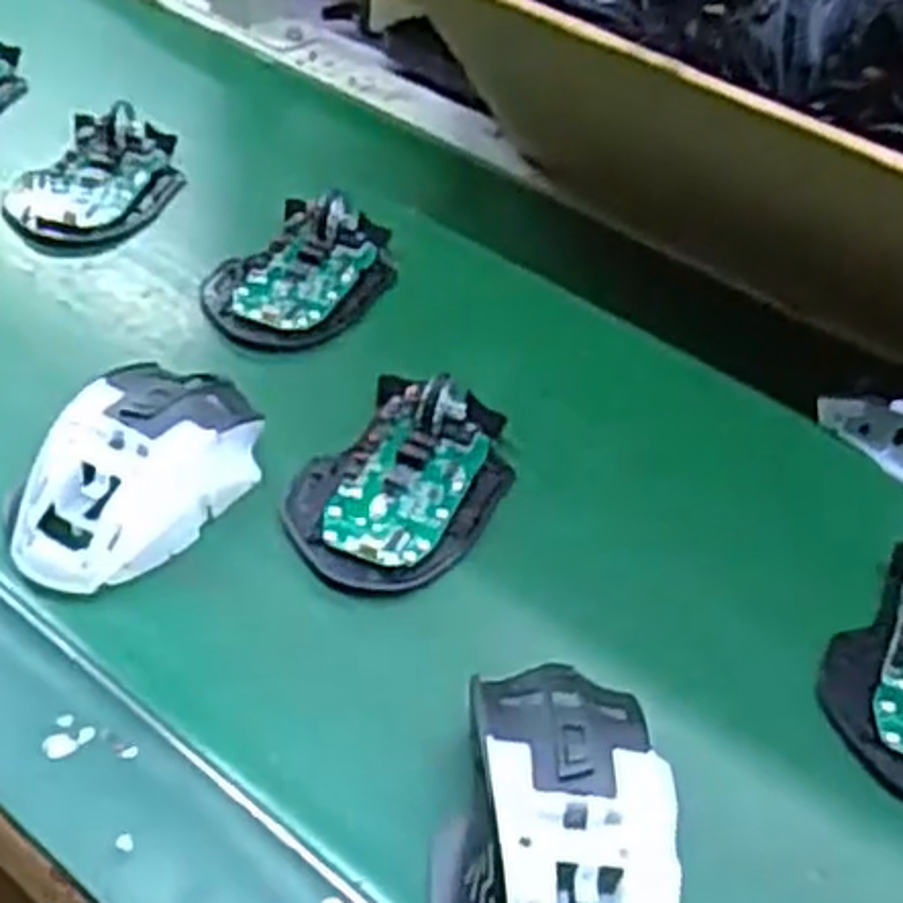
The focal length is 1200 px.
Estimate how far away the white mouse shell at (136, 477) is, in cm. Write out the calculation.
Edge pixels: (19, 574), (227, 380)
Actual span ≈ 10.9 cm
Span in the image = √((227 - 19)² + (574 - 380)²) = 284 px
Depth = focal length · actual span / span in the image = 1200 · 10.9 / 284 = 46.1 cm
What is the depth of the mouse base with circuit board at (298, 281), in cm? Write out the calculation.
Edge pixels: (235, 343), (367, 215)
Actual span ≈ 9.0 cm
Span in the image = √((367 - 235)² + (343 - 215)²) = 184 px
Depth = focal length · actual span / span in the image = 1200 · 9.0 / 184 = 58.7 cm
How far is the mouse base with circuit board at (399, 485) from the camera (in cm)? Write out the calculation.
Edge pixels: (474, 394), (319, 579)
Actual span ≈ 9.7 cm
Span in the image = √((474 - 319)² + (579 - 394)²) = 241 px
Depth = focal length · actual span / span in the image = 1200 · 9.7 / 241 = 48.3 cm
